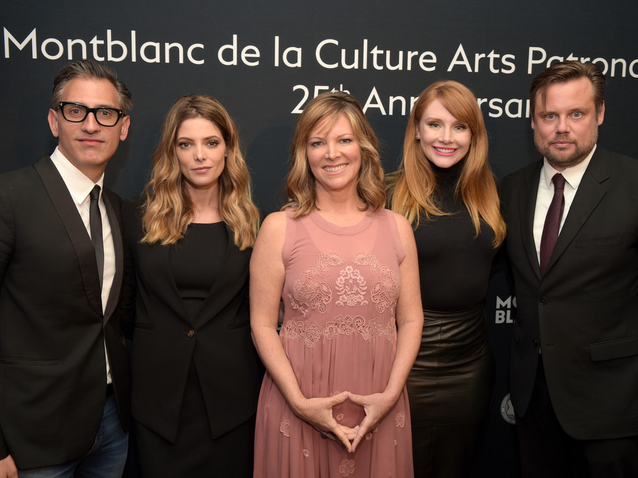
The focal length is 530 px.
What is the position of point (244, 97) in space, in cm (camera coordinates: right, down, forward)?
(-41, -78, 294)

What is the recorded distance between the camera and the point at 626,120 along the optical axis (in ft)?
10.5

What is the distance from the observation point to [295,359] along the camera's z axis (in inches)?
83.2

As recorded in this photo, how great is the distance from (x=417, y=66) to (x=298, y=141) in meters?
1.19

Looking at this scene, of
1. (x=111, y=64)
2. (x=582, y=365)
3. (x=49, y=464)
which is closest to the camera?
(x=49, y=464)

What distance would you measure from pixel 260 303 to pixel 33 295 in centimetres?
83

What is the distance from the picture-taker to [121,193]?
2951 millimetres

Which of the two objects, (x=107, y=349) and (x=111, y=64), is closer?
(x=107, y=349)

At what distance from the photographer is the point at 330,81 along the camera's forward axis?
117 inches

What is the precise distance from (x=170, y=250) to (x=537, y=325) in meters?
1.66

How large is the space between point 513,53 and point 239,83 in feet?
5.17

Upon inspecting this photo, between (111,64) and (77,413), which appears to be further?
(111,64)

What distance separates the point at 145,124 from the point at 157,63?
0.33 metres

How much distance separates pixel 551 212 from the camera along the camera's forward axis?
2.41 meters

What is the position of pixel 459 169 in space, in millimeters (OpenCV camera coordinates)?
(667, -332, 2531)

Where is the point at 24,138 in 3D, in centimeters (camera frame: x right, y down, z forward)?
(-155, -53, 283)

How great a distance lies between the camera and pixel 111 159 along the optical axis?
9.65 ft

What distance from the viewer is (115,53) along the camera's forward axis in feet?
9.25

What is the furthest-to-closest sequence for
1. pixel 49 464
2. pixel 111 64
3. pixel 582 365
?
pixel 111 64 > pixel 582 365 > pixel 49 464

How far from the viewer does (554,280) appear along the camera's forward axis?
2.32 meters

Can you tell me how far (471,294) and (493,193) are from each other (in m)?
0.51

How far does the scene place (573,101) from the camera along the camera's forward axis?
7.81 feet
